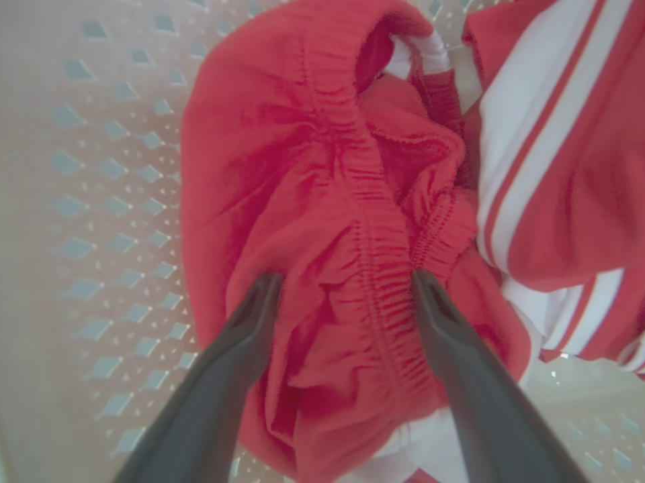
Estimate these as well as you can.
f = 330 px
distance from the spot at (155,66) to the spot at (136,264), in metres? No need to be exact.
roughly 0.08 m
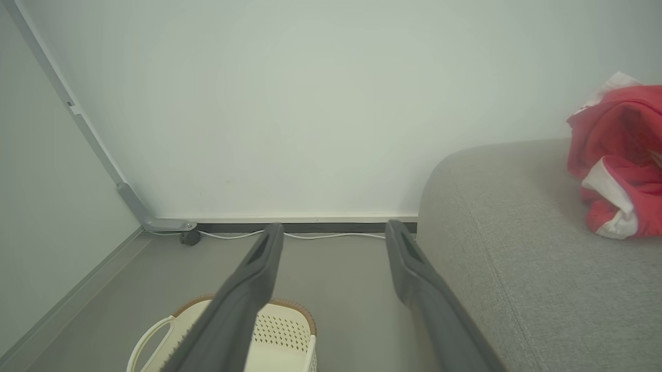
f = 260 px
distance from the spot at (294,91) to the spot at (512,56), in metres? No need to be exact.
roughly 0.47 m
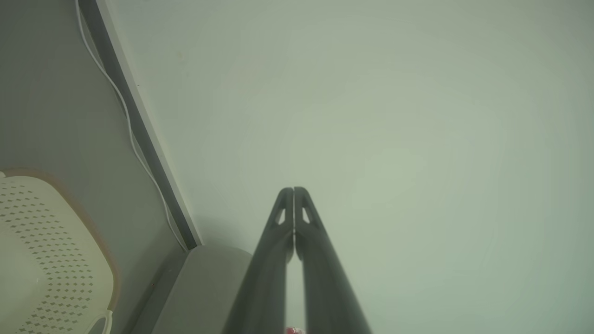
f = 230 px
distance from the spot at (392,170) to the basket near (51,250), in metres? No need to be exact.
roughly 0.78 m
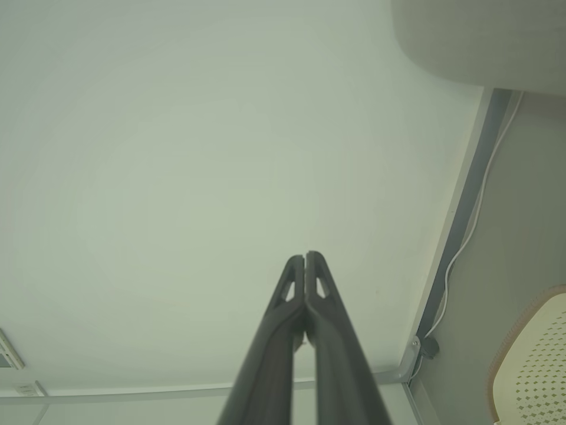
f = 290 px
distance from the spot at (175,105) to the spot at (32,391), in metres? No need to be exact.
roughly 0.99 m
